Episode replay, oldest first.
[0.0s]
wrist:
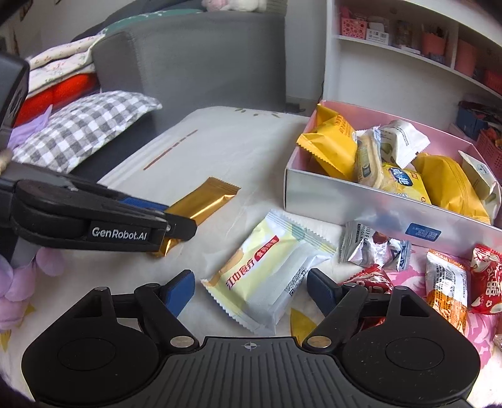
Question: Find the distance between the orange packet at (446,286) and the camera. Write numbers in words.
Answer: twelve centimetres

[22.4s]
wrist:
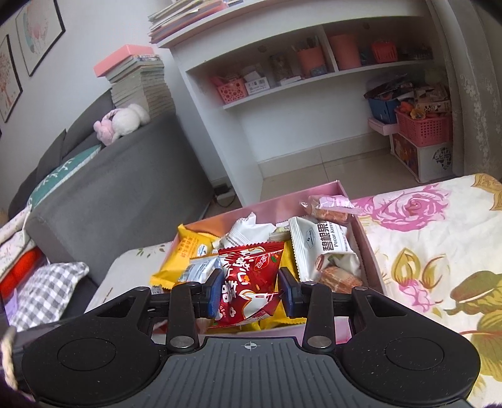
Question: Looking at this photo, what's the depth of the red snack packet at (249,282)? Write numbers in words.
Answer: twelve centimetres

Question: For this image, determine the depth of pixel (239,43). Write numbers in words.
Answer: fifty-three centimetres

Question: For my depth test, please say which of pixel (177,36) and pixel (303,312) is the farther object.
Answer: pixel (177,36)

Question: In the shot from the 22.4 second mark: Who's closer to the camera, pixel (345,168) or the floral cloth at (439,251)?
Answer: the floral cloth at (439,251)

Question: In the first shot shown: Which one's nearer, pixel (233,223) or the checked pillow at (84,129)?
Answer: pixel (233,223)

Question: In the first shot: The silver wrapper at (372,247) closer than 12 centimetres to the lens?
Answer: no

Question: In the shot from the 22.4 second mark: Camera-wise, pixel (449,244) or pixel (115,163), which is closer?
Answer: pixel (449,244)

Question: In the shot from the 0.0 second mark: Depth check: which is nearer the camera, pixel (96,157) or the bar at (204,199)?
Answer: the bar at (204,199)

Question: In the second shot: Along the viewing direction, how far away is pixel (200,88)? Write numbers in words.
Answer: sixty-nine centimetres

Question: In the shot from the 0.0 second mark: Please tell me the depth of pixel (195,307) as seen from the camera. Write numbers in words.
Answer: fifteen centimetres

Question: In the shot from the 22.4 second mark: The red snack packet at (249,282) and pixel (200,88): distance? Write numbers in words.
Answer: seventy-five centimetres

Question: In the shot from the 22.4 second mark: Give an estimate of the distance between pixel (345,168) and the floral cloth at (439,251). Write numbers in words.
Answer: ninety-one centimetres

